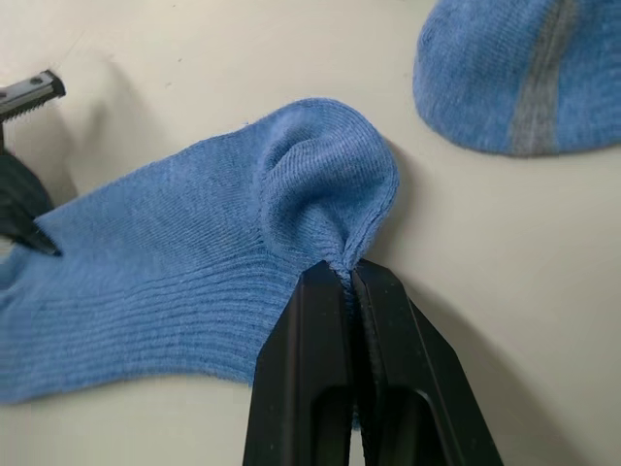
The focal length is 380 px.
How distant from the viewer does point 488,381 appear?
0.274ft

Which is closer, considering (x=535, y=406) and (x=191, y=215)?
(x=535, y=406)

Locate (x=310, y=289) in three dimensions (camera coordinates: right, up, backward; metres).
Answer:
(0.000, -0.011, -0.077)

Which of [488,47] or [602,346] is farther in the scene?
[488,47]

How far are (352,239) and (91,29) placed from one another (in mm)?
270

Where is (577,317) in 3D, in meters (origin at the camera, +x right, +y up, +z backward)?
(0.058, -0.018, -0.081)

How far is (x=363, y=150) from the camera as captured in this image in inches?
4.00

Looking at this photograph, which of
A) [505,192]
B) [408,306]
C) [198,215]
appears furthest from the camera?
[198,215]

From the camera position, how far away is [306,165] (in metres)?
0.102

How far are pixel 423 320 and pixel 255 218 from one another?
0.062 meters

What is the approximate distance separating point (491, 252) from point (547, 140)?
1.23 inches

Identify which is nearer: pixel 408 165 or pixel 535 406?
pixel 535 406

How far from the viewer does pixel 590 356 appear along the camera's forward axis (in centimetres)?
7.8

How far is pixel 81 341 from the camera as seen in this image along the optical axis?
0.462 ft

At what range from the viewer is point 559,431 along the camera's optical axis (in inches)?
2.97

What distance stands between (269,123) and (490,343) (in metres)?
0.091

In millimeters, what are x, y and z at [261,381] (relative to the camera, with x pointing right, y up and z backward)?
(-8, -24, -63)

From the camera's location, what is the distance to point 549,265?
8.7 cm

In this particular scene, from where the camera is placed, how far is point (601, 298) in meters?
0.081

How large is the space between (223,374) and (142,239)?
0.064 metres

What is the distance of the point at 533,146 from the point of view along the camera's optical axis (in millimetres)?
95

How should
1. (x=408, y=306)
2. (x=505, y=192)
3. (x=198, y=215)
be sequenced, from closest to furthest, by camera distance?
(x=408, y=306)
(x=505, y=192)
(x=198, y=215)

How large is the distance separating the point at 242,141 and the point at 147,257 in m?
0.057
